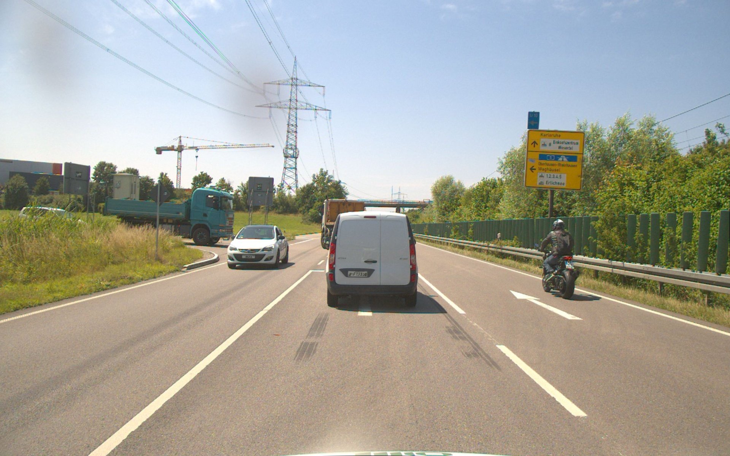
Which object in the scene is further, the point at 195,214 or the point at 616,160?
the point at 195,214

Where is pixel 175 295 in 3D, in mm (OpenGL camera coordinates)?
(-4216, -1461, -13241)

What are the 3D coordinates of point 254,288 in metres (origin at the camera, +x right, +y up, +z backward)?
(-2.79, -1.48, -14.73)

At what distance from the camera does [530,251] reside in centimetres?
2448

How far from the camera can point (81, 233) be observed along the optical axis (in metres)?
21.3

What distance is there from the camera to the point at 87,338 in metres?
8.31

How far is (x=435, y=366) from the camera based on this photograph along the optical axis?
6679 mm

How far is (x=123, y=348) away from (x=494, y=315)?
20.0ft

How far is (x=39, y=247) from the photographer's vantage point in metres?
16.2

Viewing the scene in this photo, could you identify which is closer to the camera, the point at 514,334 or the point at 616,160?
the point at 514,334

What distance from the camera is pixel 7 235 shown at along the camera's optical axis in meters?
15.7

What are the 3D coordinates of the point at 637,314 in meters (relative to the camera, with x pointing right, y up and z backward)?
(4.90, -1.58, -11.29)

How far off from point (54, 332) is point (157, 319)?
1.62 m

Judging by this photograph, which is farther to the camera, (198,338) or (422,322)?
(422,322)

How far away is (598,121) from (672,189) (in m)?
9.74

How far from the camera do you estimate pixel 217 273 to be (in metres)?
19.3

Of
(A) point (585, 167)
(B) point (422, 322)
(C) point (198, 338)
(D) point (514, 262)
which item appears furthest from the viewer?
(A) point (585, 167)

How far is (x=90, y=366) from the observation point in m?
6.60

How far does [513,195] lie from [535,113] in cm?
1047

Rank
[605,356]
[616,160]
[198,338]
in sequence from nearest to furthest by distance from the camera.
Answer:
[605,356]
[198,338]
[616,160]

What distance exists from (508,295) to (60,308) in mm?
9238

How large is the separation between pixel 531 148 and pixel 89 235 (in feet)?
60.3

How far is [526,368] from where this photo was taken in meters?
6.84
